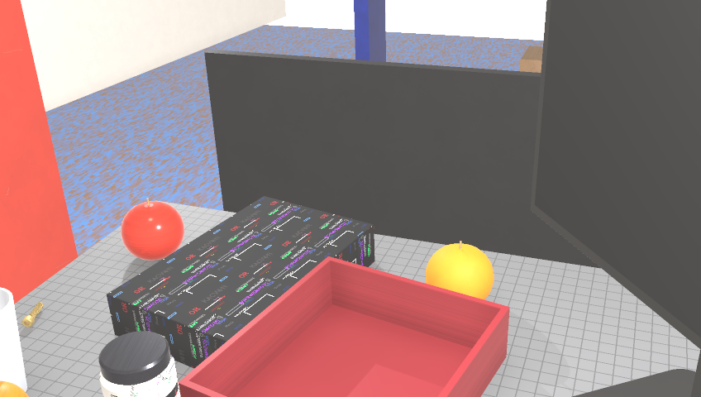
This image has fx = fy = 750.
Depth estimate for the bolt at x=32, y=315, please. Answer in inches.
~35.5 inches
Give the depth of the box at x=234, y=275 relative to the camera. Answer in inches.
~34.6 inches
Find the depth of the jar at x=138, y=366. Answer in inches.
~23.7 inches
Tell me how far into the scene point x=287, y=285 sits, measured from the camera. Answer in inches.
~33.6 inches
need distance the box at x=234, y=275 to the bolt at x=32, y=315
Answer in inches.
~9.9 inches
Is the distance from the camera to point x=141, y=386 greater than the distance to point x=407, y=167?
Nope
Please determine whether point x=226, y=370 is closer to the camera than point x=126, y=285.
Yep
